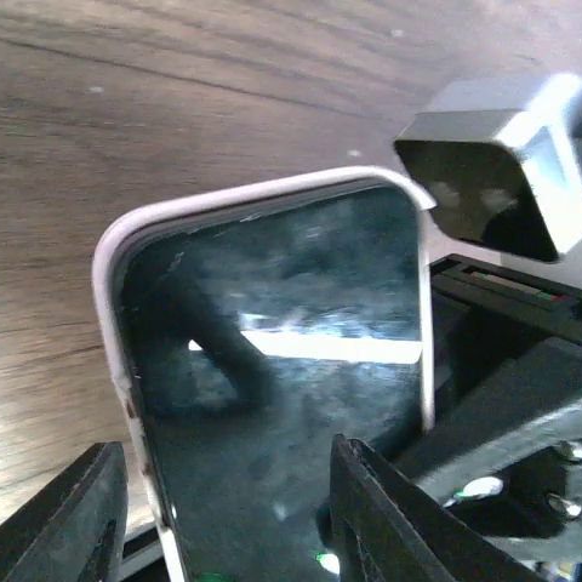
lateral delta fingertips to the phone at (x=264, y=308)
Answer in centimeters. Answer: right 0.8
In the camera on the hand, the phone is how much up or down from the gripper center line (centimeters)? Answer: up 2.7
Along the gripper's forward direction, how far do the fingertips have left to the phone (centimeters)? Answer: 1.7
